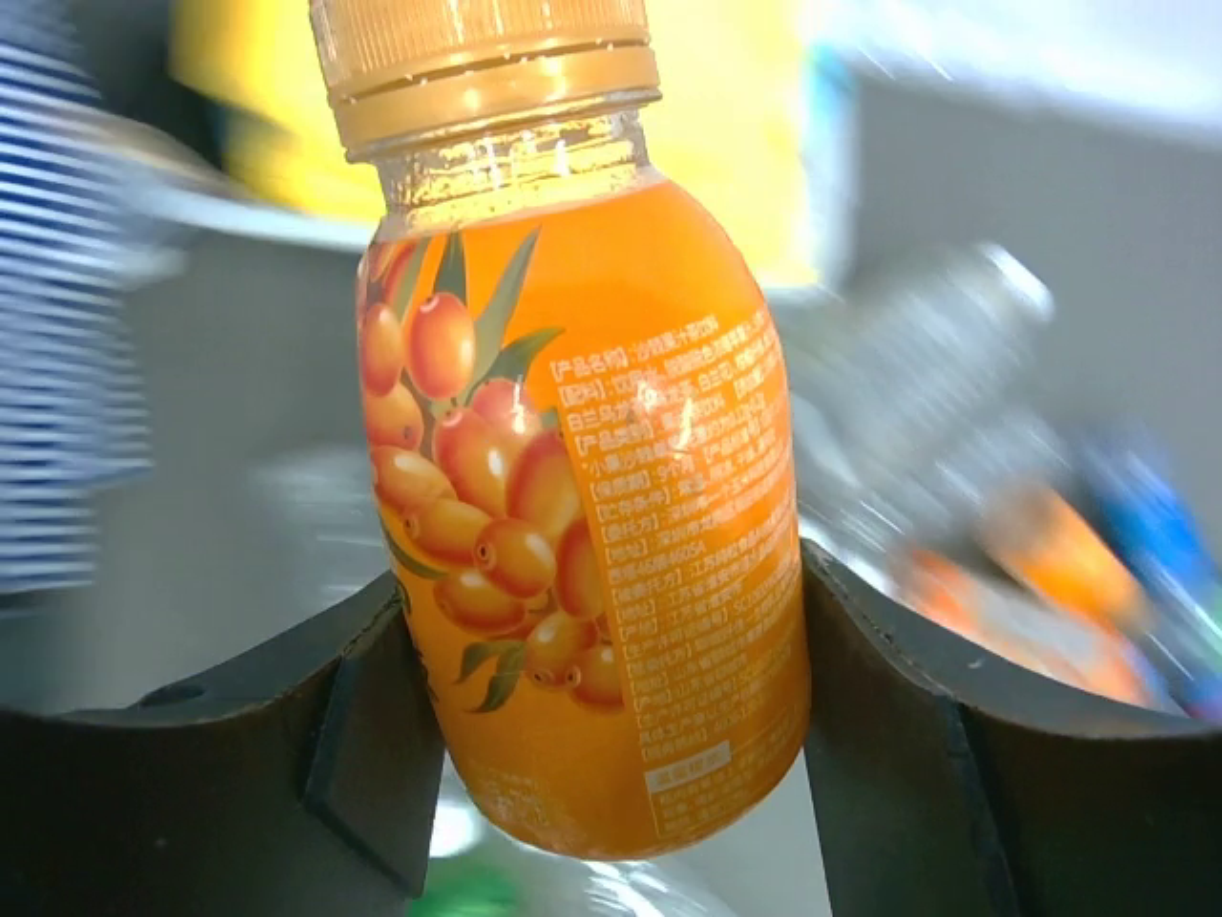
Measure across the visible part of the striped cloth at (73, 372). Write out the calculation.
Real size ≈ 28.4 cm
Edge pixels: (73, 44), (73, 585)
Size in pixels = 585 - 44 = 541 px
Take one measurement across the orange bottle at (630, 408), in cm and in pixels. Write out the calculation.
Real size ≈ 5.5 cm
Edge pixels: (372, 442), (784, 388)
Size in pixels = √((784 - 372)² + (442 - 388)²) = 416 px
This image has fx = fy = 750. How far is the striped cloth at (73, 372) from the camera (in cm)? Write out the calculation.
Depth = focal length · real size / size in pixels = 750 · 28.4 / 541 = 39.4 cm
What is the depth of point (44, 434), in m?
0.371
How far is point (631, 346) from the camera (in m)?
0.085
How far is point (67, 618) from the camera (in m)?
0.372
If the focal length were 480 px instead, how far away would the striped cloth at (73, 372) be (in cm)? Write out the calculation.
Depth = focal length · real size / size in pixels = 480 · 28.4 / 541 = 25.2 cm
